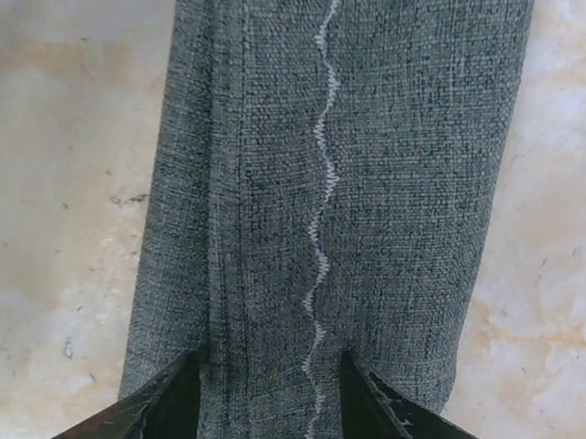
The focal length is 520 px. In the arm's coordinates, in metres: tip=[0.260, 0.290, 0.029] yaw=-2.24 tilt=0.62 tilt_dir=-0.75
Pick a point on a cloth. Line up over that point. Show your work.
Cloth: at (340, 98)
Where the gripper would land: (269, 360)
Offset right in the image: about 0.017 m
Offset up in the image: about 0.071 m
Image right, in the arm's axes = (cos(yaw), sin(yaw)) = (cos(-2.24), sin(-2.24)) = (-0.620, -0.784)
Image up, in the arm's axes = (-sin(yaw), cos(yaw)) = (0.784, -0.620)
Move = offset right * image right + offset up * image up = 0.017 * (-0.620, -0.784) + 0.071 * (0.784, -0.620) = (0.045, -0.057) m
New position = tip + move = (0.260, 0.290) + (0.045, -0.057) = (0.305, 0.233) m
Length of the move = sqrt(0.045^2 + (-0.057)^2) = 0.073 m
Already lined up (within 0.02 m)? 0.073 >= 0.02, so no
